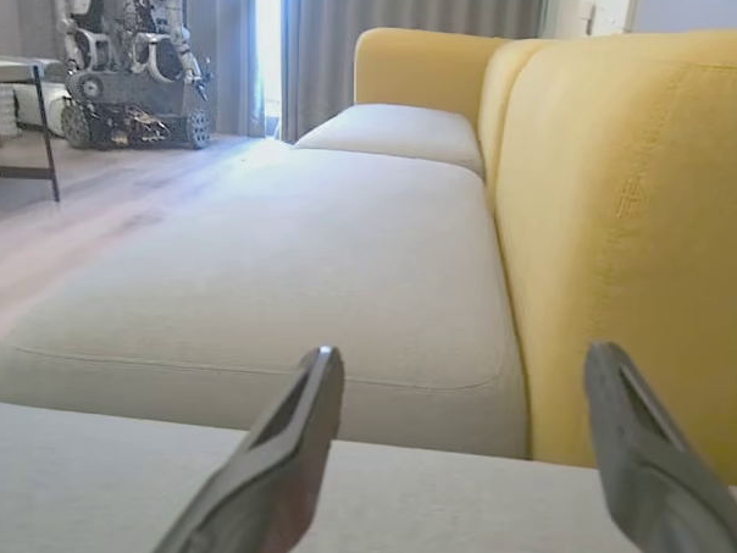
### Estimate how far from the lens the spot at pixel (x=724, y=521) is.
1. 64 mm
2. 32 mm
1

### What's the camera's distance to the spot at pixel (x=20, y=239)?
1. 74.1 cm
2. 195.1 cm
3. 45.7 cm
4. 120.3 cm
2

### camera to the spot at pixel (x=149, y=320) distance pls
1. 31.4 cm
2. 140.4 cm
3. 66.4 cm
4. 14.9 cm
3

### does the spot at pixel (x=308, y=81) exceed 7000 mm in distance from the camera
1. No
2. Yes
1

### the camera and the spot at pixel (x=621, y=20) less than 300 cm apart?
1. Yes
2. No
1

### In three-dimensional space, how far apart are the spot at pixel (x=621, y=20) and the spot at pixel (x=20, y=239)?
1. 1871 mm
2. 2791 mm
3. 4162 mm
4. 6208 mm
1

